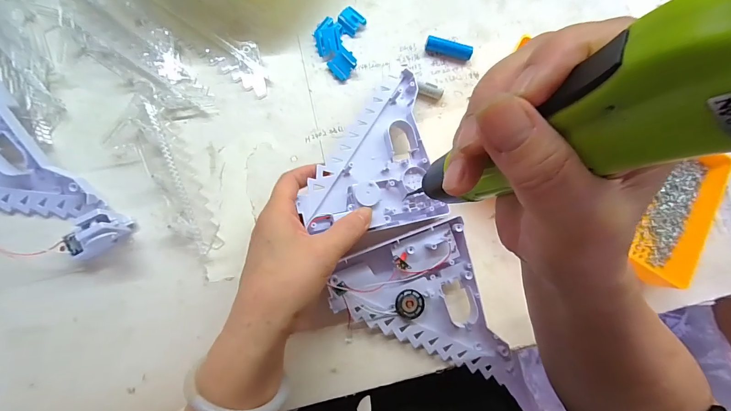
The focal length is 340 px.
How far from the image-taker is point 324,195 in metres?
0.295

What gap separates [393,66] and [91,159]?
30.8cm

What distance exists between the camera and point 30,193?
0.978 feet

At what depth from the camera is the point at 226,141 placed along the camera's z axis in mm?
332

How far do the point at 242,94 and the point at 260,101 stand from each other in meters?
0.020

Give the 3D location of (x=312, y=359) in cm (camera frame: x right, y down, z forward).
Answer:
(-4.8, 14.0, 30.6)

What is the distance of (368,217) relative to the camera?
0.280 metres

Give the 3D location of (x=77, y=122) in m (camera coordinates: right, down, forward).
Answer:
(-0.273, -0.079, 0.321)

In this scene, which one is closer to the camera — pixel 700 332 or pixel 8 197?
pixel 8 197

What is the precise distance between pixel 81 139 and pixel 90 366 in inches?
8.11

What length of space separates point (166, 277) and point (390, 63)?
304 mm

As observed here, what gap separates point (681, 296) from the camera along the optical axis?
34.4cm

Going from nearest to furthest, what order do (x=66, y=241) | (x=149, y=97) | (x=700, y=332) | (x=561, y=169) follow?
(x=561, y=169), (x=66, y=241), (x=149, y=97), (x=700, y=332)

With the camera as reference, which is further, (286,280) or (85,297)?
(85,297)

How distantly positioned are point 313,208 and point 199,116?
154mm

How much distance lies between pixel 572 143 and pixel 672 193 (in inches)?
13.44

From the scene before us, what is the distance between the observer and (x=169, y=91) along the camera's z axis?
32.6cm

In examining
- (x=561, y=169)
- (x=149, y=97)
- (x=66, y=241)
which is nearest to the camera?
(x=561, y=169)

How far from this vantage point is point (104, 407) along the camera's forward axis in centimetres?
28.2

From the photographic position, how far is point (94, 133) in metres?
0.321

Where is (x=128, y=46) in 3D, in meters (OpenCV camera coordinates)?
(-0.230, -0.154, 0.329)

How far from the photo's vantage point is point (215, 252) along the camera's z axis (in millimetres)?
313
